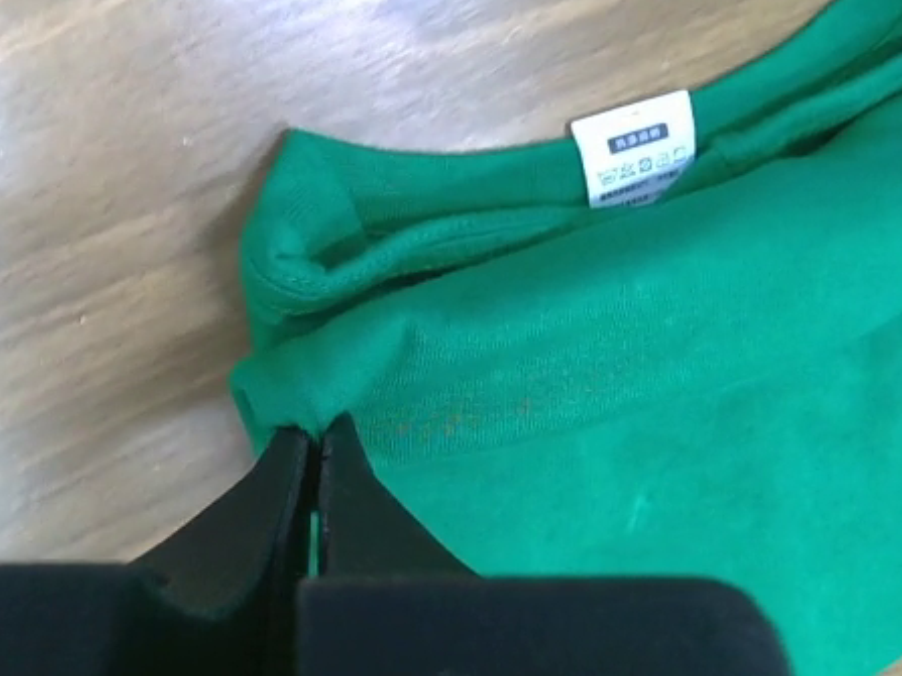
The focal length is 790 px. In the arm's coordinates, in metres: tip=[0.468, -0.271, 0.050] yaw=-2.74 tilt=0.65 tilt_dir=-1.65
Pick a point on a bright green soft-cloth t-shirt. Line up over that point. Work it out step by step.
Bright green soft-cloth t-shirt: pixel (725, 378)
Where the gripper would land: (281, 376)
Error right in the image ~ 0.092 m
Error up in the image ~ -0.001 m
Image right, in the arm's axes = (cos(yaw), sin(yaw)) = (cos(-2.74), sin(-2.74)) = (-0.920, -0.391)
Image up, in the arm's axes = (-sin(yaw), cos(yaw)) = (0.391, -0.920)
Move = error right * image right + error up * image up = 0.092 * (-0.920, -0.391) + (-0.001) * (0.391, -0.920) = (-0.085, -0.035) m
Target = tip + move = (0.468, -0.271) + (-0.085, -0.035) = (0.383, -0.306) m
Distance to move = sqrt((-0.085)**2 + (-0.035)**2) = 0.092 m
Lined up before the move (within 0.02 m)? 0.092 >= 0.02, so no
